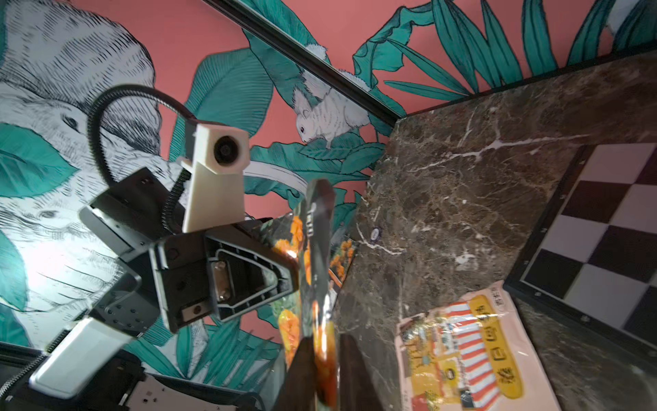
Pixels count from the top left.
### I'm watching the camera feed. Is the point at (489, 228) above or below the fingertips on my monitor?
above

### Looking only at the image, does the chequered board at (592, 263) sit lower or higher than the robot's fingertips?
higher

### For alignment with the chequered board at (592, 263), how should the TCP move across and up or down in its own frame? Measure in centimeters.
20.4 cm right; 2.4 cm down

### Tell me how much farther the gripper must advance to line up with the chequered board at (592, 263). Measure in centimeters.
8.0 cm

